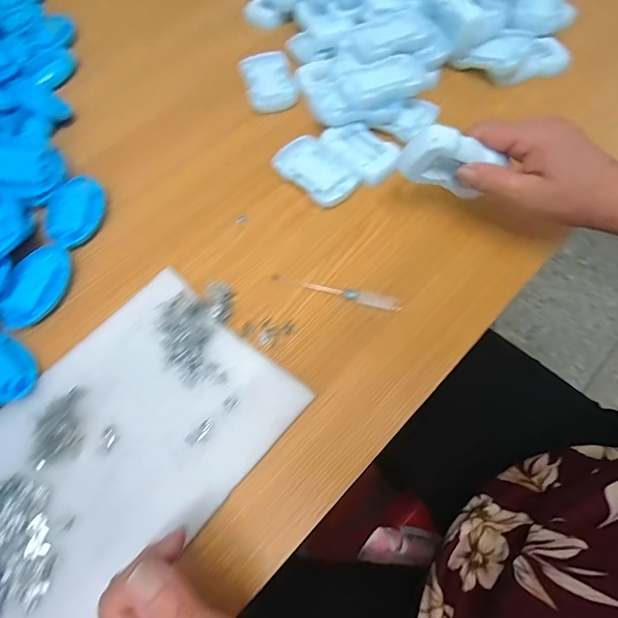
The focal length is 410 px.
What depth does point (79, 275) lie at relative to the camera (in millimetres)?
402

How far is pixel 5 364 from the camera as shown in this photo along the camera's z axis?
348 millimetres

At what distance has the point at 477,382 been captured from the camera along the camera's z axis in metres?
0.48

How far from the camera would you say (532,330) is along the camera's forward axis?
118.5 centimetres

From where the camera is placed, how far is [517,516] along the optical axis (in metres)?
0.34

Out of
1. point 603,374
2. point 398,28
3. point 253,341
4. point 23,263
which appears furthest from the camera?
point 603,374

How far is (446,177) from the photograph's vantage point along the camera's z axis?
36.3cm

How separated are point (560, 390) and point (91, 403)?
488 millimetres

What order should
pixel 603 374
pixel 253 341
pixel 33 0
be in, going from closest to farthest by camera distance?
pixel 253 341 → pixel 33 0 → pixel 603 374

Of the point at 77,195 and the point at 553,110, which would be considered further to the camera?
the point at 553,110

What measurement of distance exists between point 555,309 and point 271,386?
1157mm

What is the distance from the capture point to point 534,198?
32.4 centimetres

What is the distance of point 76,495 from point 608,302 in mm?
1418

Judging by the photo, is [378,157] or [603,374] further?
[603,374]

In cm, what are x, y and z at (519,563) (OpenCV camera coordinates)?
(14.1, 17.0, 27.6)

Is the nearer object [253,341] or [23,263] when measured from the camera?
[253,341]

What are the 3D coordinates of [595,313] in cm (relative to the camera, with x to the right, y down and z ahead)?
(84.5, 1.2, 121.3)

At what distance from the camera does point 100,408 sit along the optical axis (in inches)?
13.15

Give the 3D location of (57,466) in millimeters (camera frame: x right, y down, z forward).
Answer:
(-194, 121, 318)

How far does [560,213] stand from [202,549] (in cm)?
36.2

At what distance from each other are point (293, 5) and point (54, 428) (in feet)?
1.85

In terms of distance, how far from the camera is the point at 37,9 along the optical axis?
59.2cm

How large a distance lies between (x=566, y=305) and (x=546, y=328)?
0.310 ft
